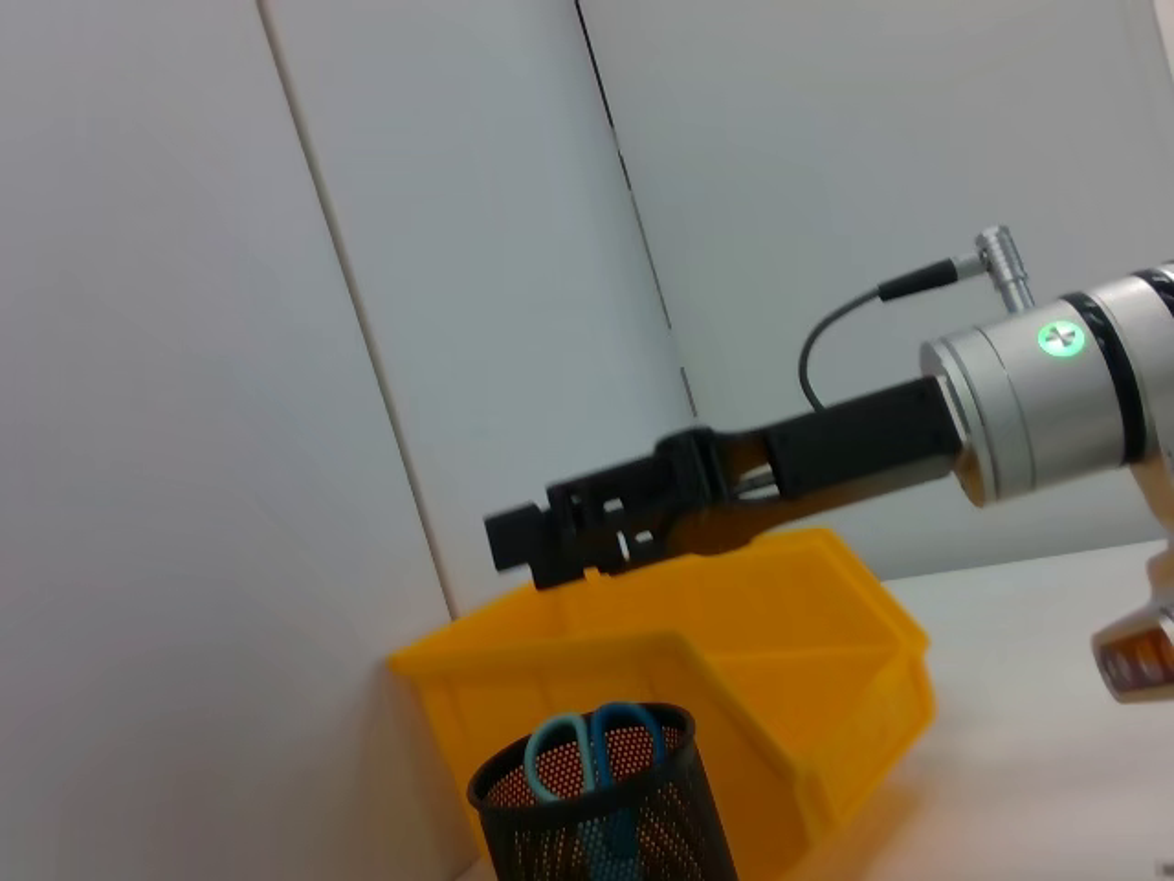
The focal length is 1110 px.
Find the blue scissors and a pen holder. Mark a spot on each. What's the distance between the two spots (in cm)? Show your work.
Blue scissors: at (613, 845), depth ≈ 35.4 cm
Pen holder: at (650, 826), depth ≈ 35.7 cm
Offset across the image ≈ 1.3 cm
Depth offset = 35.7 − 35.4 = 0.3 cm
Straight-line distance = √(offset across the image² + depth offset²) = √(1.3² + 0.3²) = 1.3 cm
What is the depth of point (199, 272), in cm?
51.9
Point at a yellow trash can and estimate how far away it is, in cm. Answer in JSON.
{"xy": [776, 637], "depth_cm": 56.5}
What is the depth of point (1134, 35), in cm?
75.4
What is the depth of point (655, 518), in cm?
39.2
